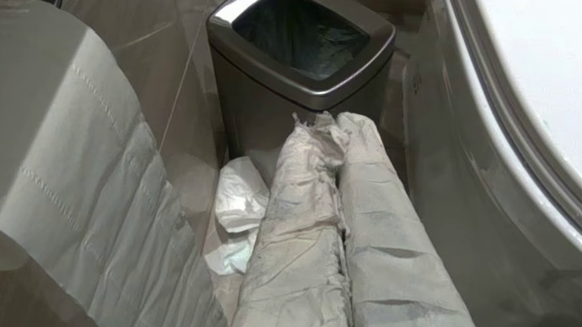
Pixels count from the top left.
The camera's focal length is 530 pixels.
What depth does the camera see the surface at (568, 116) at in centimeters? 41.7
Estimate, in the real 3D scene, the distance from the surface at (532, 186) to the surface at (568, 116). In centimeters, please. 6.1
Compared to the surface at (89, 241), how much farther from the lens is the surface at (468, 245) in centimeters? 31.0
Taking the surface at (129, 206) as the reference, how far behind it is the surface at (266, 148) in depth in centimeters? 52.9
I'd like to know the distance between the surface at (468, 245) and the surface at (129, 206). In centimeters, please. 39.5
Guess how far the surface at (79, 66) is from the lens. In centimeters, please. 24.5
Now find how far the surface at (89, 241) is from the surface at (79, 66). In centimeters, please. 8.5
